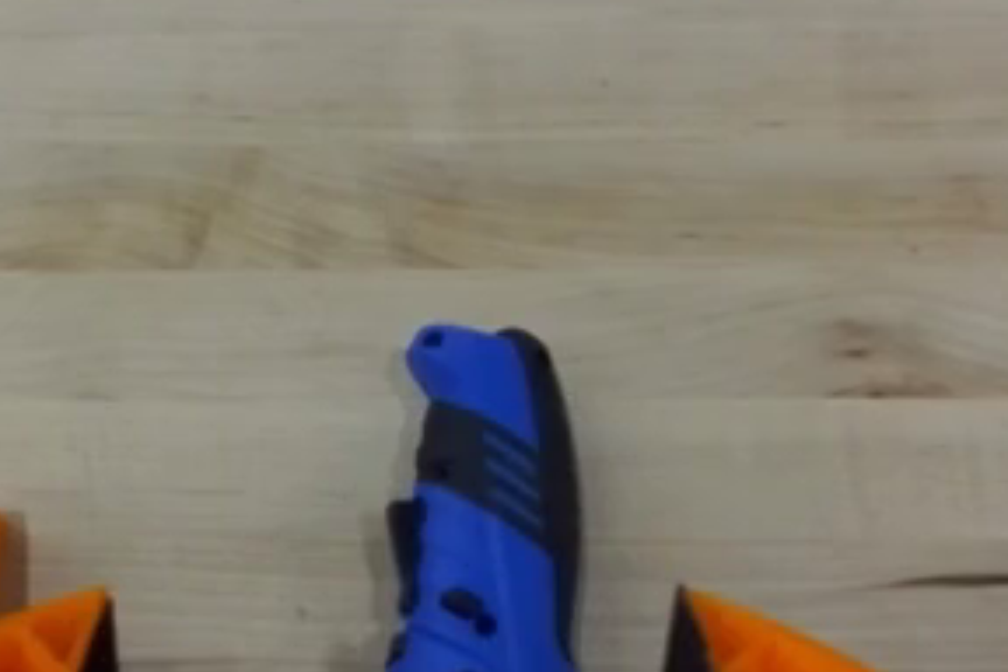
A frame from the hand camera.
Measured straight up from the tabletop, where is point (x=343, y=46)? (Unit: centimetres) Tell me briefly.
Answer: Point (x=343, y=46) is 0.0cm above the tabletop.
